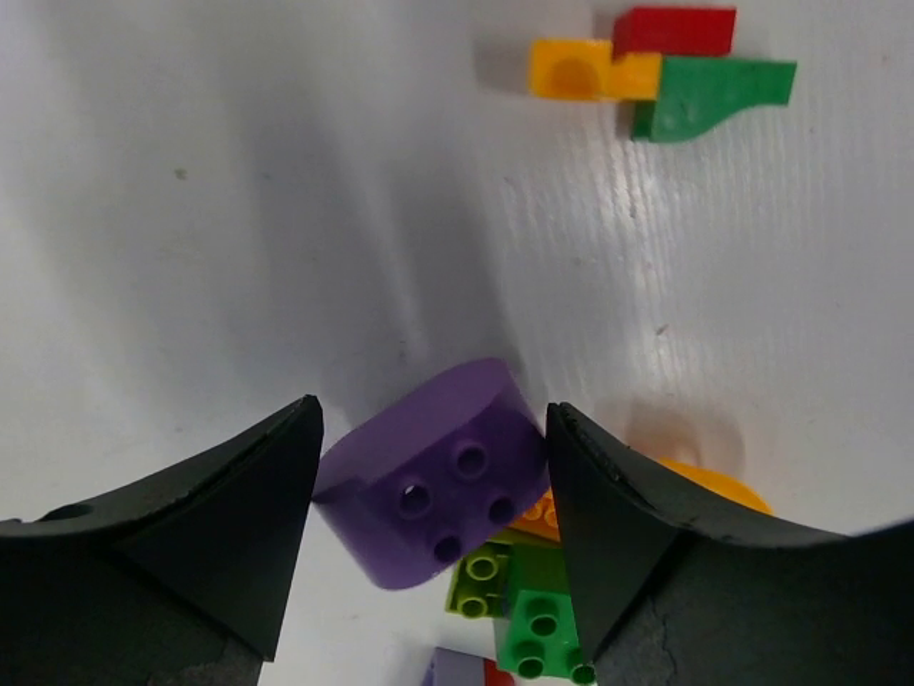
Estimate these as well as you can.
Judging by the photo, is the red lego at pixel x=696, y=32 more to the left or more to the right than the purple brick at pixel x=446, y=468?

right

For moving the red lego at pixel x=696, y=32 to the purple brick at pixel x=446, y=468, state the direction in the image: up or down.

down

